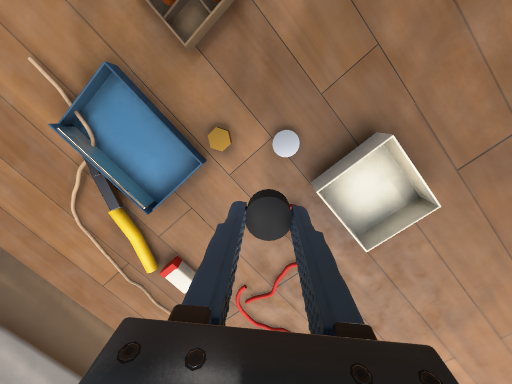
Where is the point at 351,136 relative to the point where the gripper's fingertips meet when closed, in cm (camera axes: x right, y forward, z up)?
(13.2, 15.4, 9.9)

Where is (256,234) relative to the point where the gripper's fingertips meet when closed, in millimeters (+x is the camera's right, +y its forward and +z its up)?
(-9, -9, -15)

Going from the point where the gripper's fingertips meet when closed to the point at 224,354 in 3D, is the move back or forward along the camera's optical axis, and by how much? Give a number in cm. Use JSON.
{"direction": "back", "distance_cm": 11.7}

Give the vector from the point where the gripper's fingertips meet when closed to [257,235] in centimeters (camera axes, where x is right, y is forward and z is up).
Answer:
(-0.8, -0.9, -1.5)

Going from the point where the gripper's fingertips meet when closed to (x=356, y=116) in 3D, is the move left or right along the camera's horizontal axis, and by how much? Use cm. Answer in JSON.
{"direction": "right", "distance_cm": 13.5}

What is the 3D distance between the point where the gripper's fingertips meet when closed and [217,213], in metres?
0.22

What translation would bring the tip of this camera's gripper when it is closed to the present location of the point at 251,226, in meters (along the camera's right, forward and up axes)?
(-0.013, -0.011, -0.008)

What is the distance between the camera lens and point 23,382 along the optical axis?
3.447ft

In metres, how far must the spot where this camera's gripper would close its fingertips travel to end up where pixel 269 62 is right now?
0.23

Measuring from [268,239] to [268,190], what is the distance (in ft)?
0.12

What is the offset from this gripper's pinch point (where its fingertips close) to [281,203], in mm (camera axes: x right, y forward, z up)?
(8, -17, 8)

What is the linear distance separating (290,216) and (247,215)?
3.0 cm

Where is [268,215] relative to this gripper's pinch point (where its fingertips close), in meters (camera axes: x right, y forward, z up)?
(-0.001, -0.014, 0.000)

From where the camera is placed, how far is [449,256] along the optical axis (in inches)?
14.91

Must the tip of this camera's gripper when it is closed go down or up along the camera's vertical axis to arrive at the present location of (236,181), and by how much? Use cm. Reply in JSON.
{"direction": "up", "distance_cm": 3.4}

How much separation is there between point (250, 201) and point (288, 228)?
34 millimetres

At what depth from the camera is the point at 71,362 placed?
4.315 ft

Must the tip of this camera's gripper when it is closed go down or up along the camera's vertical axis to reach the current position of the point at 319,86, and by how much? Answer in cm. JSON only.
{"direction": "up", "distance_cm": 16.3}

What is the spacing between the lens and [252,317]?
0.45 m

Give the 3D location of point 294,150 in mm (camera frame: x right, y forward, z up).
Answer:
(58, 324, 62)
